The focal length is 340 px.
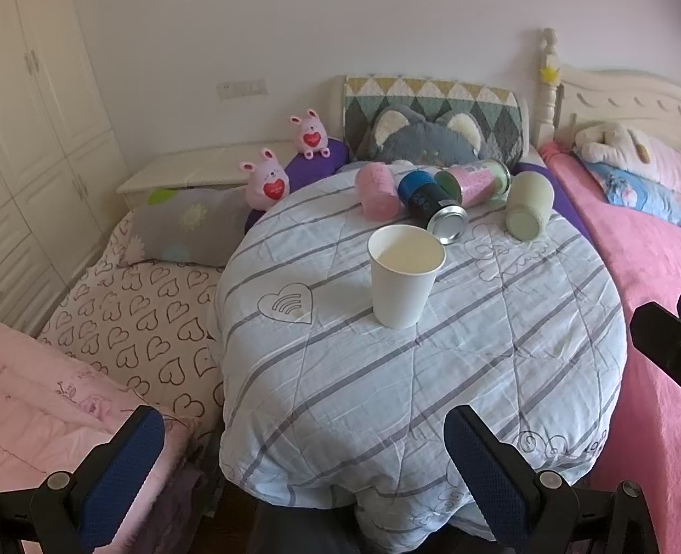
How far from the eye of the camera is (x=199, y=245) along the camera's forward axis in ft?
3.69

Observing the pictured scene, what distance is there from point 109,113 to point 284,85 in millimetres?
1154

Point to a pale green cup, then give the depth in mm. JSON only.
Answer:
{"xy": [528, 205], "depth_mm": 425}

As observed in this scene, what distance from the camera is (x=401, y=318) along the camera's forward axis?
336 millimetres

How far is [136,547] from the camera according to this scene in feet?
1.29

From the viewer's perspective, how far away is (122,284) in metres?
1.11

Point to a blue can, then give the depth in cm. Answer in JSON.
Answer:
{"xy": [429, 205], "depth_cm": 43.5}

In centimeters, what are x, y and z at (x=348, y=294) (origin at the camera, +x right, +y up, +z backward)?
(0.9, -1.9, -38.9)

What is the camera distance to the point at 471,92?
3.478 feet

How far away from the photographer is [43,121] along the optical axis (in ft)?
3.62

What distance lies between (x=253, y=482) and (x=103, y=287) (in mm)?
1152

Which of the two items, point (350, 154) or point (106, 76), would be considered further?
point (106, 76)

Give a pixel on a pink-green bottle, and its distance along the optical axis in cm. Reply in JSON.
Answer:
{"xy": [474, 182], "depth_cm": 48.4}

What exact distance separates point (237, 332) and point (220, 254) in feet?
2.69

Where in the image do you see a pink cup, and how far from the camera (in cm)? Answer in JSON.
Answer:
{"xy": [377, 191], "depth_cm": 47.0}

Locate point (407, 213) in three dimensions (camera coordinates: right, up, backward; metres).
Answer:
(0.103, 0.097, -0.504)

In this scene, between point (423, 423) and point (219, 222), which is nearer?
point (423, 423)

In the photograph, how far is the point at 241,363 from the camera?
34.0 cm

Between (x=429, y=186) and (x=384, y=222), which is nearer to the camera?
(x=429, y=186)

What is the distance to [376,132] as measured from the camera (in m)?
1.10

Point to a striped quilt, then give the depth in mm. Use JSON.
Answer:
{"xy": [517, 345], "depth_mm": 319}

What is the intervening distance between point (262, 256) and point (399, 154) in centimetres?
77.2

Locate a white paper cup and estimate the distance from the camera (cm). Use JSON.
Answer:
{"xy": [403, 278], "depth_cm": 28.7}
